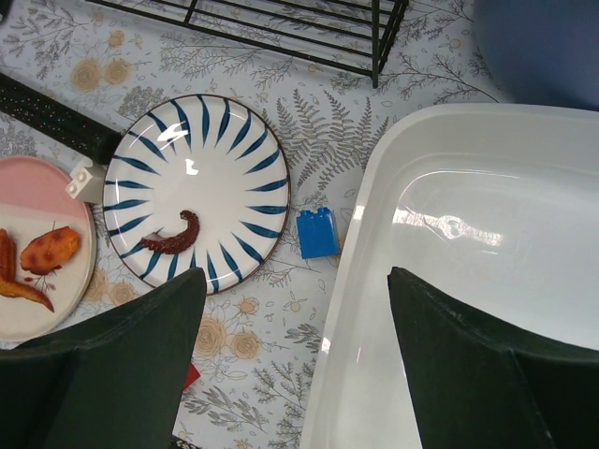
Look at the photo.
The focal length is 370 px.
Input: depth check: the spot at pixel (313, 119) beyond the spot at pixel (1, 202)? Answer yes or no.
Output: No.
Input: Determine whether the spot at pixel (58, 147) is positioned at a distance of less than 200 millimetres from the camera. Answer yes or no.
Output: No.
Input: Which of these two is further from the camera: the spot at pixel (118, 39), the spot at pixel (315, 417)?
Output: Of the spot at pixel (118, 39) and the spot at pixel (315, 417), the one farther from the camera is the spot at pixel (118, 39).
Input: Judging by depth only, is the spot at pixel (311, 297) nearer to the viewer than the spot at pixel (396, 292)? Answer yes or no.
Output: No.
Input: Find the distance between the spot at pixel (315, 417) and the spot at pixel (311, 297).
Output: The distance from the spot at pixel (315, 417) to the spot at pixel (311, 297) is 112 millimetres.
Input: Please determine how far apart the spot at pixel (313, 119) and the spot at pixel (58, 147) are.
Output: The spot at pixel (313, 119) and the spot at pixel (58, 147) are 299 millimetres apart.
